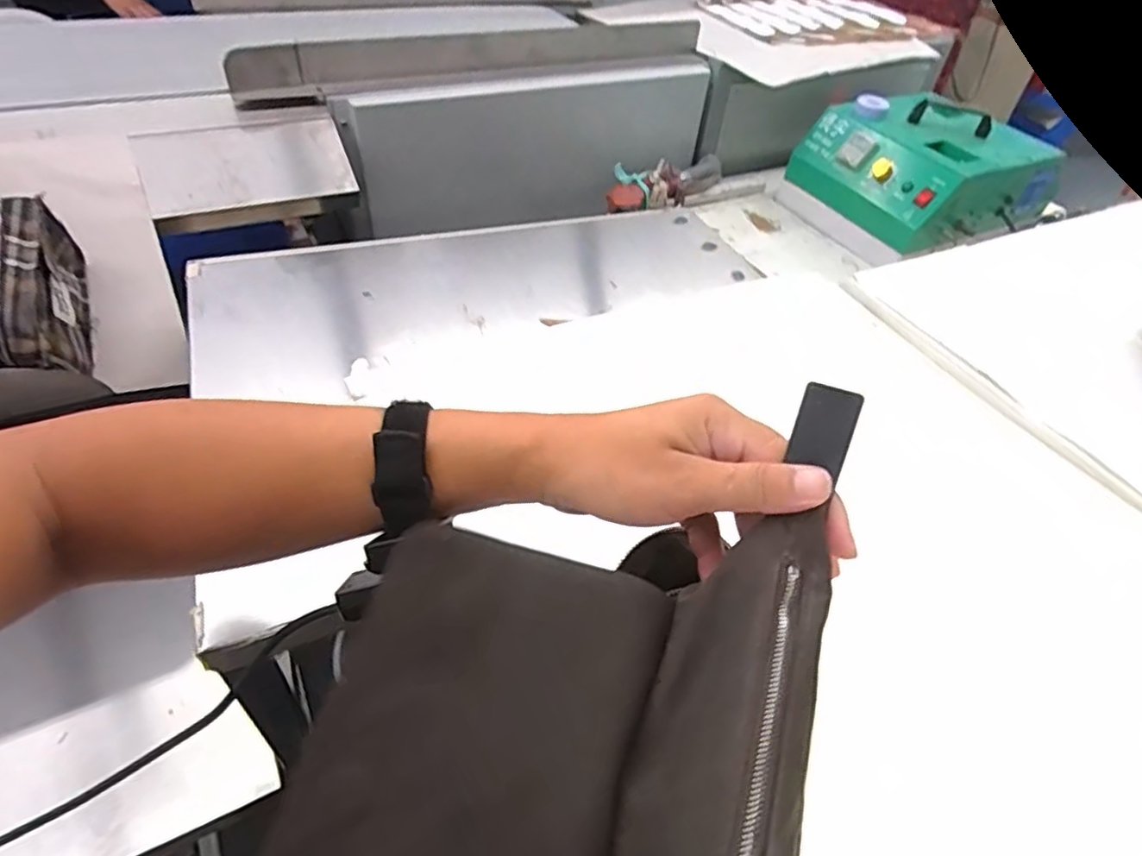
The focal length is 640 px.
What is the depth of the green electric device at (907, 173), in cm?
116.6
